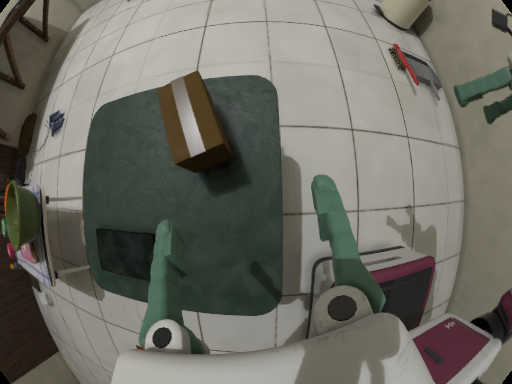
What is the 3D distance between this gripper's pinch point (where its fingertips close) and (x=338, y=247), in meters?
0.077

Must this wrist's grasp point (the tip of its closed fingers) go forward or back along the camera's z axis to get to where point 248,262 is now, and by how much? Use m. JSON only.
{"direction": "forward", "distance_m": 0.174}

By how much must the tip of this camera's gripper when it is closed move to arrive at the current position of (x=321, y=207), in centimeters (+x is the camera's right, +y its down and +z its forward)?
(4.4, -0.8, -3.7)

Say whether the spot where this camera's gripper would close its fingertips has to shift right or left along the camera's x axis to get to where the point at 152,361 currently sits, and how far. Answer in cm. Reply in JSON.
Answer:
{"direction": "left", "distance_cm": 2.0}

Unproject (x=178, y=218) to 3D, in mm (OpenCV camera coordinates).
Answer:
(-139, 47, 315)

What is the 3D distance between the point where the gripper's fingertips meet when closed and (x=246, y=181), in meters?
0.183

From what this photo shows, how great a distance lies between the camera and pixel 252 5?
65.5 centimetres

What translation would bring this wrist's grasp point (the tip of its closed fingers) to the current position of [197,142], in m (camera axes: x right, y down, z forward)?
(-0.064, -0.078, 0.087)

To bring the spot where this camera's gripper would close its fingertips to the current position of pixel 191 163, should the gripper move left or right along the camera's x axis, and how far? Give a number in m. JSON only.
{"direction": "left", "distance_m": 0.080}

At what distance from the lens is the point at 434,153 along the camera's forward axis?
602 mm

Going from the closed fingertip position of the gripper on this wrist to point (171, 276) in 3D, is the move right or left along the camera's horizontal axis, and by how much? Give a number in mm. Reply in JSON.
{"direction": "left", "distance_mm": 39}

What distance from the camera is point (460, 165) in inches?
23.36

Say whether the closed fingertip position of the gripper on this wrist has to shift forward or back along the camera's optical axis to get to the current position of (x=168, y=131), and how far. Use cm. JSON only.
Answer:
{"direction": "forward", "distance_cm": 8.9}

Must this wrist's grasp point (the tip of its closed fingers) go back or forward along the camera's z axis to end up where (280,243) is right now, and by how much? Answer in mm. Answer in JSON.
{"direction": "forward", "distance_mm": 174}

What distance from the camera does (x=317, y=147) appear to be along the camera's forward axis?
2.018 ft

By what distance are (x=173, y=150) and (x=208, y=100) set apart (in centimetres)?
8.1

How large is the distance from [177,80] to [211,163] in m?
0.141

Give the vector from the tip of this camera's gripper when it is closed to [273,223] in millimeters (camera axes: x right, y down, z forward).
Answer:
(38, 36, 176)

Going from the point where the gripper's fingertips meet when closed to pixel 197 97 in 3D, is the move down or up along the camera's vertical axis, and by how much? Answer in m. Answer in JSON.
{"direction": "up", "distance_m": 0.145}

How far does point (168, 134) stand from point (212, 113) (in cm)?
6.5
